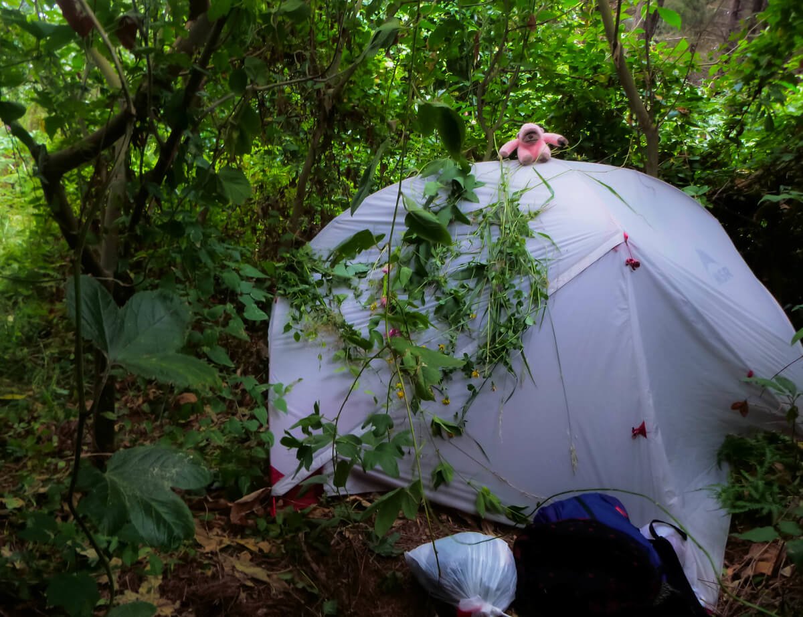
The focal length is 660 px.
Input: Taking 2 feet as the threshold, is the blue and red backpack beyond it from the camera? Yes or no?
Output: yes
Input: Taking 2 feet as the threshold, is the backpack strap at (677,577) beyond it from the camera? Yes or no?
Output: yes
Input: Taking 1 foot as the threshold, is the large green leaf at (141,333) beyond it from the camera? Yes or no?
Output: yes
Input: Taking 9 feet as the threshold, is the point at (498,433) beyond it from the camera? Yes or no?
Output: no
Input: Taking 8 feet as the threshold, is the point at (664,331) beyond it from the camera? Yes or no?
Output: no
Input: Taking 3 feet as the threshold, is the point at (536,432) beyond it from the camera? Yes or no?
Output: yes
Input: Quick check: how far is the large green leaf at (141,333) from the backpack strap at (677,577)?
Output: 4.2 feet
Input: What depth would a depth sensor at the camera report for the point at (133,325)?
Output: 2.5 feet
